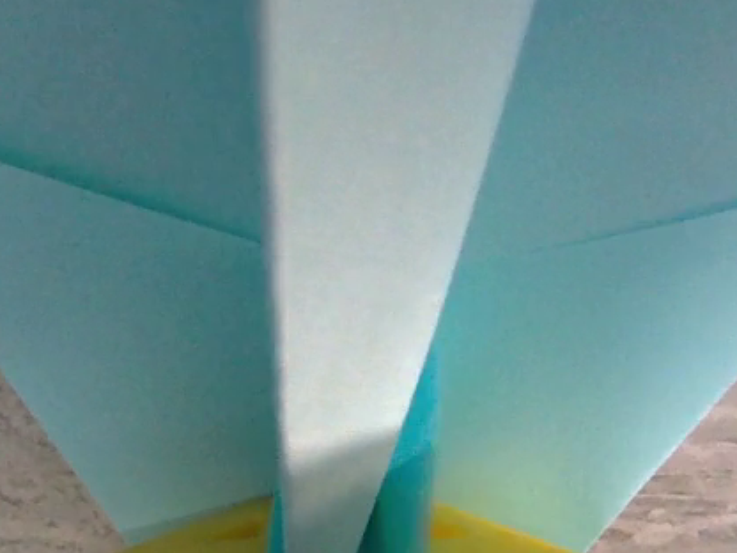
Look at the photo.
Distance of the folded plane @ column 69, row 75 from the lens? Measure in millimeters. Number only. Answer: 66
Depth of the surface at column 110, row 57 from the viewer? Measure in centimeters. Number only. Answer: 6.6
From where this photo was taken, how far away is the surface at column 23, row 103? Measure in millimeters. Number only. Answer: 67
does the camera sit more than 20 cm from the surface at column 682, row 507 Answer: no
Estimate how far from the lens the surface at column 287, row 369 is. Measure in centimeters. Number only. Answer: 6.2
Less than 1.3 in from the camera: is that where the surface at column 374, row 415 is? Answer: no
